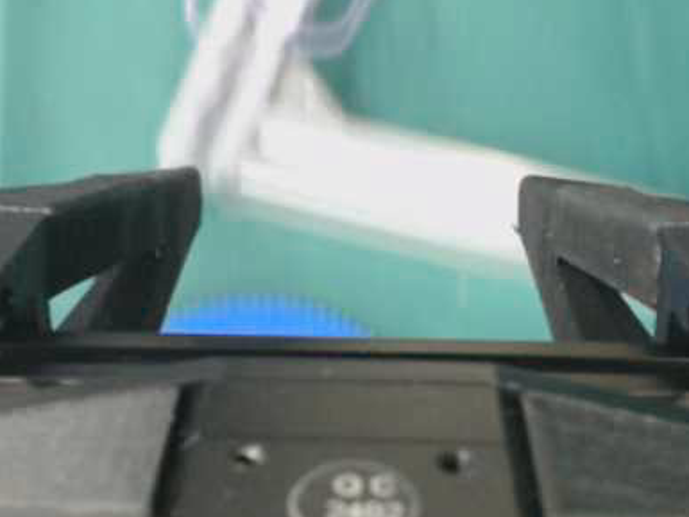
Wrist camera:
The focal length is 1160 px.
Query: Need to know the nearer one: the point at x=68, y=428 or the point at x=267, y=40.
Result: The point at x=68, y=428.
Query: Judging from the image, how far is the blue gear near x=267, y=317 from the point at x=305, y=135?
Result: 62 mm.
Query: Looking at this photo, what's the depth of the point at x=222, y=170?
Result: 382 mm.
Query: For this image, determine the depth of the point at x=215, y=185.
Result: 382 mm.
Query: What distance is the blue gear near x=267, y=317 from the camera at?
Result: 370 mm.
